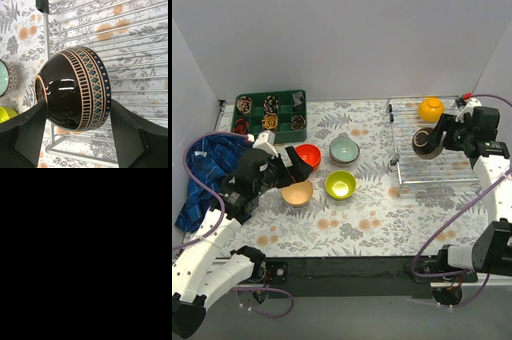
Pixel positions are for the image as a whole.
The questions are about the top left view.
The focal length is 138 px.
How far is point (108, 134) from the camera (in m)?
0.312
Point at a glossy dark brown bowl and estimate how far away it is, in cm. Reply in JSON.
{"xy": [73, 92], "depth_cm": 13.3}
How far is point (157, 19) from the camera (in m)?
0.264
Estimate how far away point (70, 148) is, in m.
0.358
